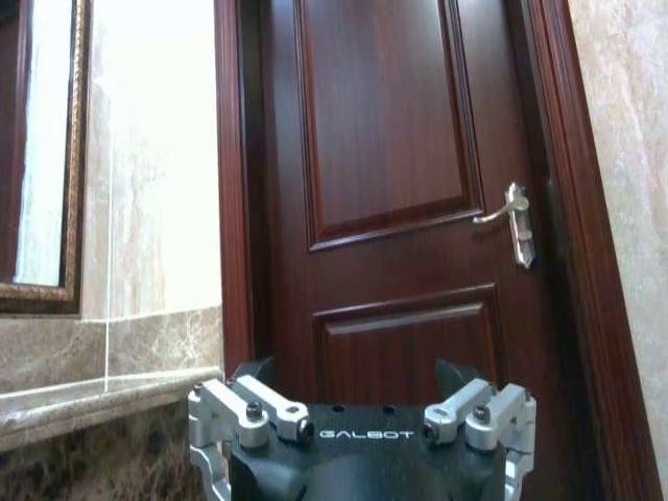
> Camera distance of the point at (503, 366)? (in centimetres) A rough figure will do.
The camera is 75 centimetres from the point at (503, 366).
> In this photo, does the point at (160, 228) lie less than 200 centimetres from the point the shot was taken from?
yep
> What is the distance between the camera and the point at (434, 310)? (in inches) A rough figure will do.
Roughly 32 inches.
